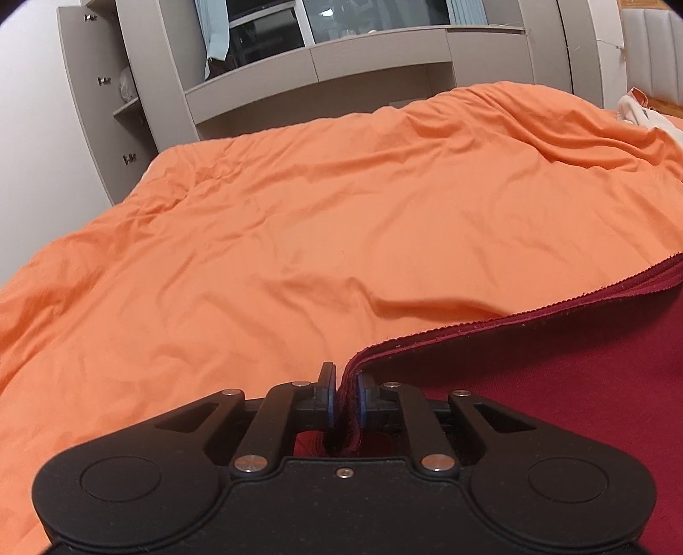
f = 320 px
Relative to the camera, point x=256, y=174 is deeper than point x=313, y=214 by 27.1cm.
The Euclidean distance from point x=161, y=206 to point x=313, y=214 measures 52.0cm.
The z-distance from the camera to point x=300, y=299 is 33.1cm.
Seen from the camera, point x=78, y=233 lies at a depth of 52.9cm.
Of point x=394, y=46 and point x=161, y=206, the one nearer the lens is point x=161, y=206.
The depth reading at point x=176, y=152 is 92.1cm.
